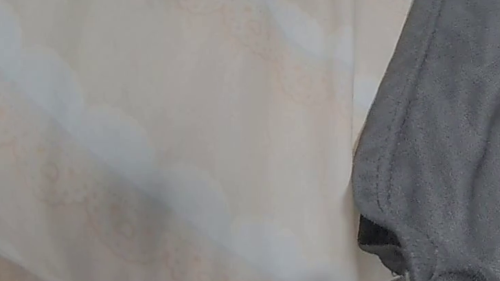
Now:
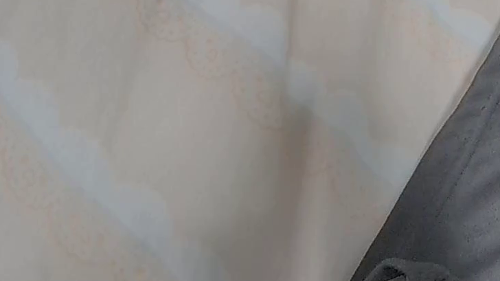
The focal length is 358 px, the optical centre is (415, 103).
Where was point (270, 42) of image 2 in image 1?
out of view
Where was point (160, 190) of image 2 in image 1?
out of view
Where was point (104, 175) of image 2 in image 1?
out of view
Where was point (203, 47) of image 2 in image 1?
out of view
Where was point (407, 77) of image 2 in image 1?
out of view
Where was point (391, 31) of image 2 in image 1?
out of view
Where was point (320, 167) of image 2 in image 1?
out of view
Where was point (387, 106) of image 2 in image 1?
out of view
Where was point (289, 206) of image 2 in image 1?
out of view
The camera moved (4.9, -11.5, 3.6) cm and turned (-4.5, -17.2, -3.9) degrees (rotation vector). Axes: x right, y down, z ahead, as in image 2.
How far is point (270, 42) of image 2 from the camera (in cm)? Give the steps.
Match in image 1: out of view, so can't triangulate
Estimated depth ≈ 12.9 cm
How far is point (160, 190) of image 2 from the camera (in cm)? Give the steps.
Match in image 1: out of view, so can't triangulate
Estimated depth ≈ 10.3 cm
